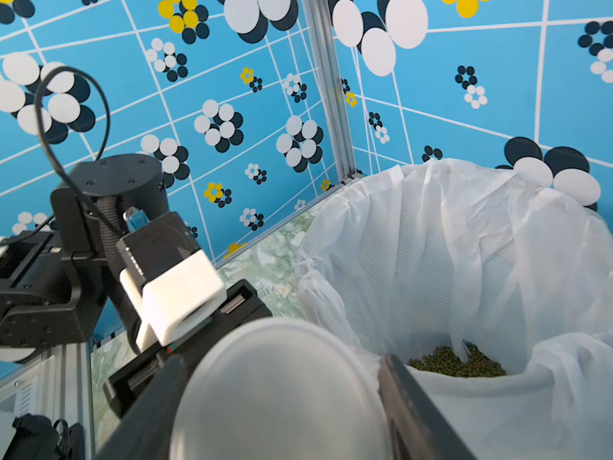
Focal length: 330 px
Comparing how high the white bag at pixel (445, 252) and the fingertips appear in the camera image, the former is higher.
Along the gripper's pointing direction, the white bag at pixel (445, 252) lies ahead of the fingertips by 0.262 m.
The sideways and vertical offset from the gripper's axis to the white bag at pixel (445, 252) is 0.202 m right and 0.156 m down.
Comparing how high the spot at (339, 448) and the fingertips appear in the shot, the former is lower.
